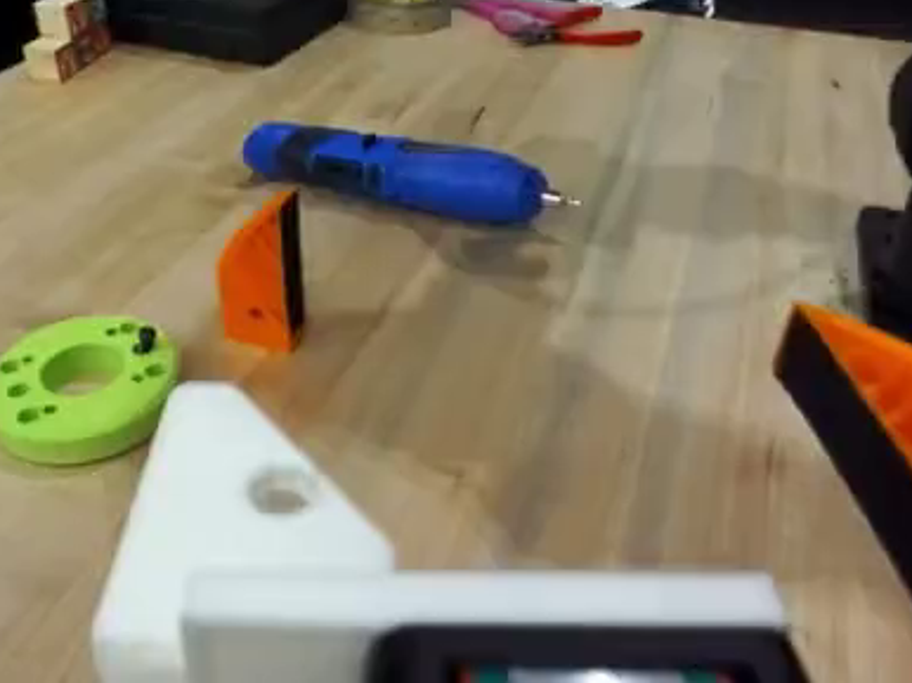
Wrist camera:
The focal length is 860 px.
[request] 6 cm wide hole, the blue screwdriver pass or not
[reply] yep
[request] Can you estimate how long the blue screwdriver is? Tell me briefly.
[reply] Roughly 22.1 cm.
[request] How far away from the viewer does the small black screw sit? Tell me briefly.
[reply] Approximately 41.0 cm.
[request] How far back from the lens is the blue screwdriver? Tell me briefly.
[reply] Close to 54.2 cm.
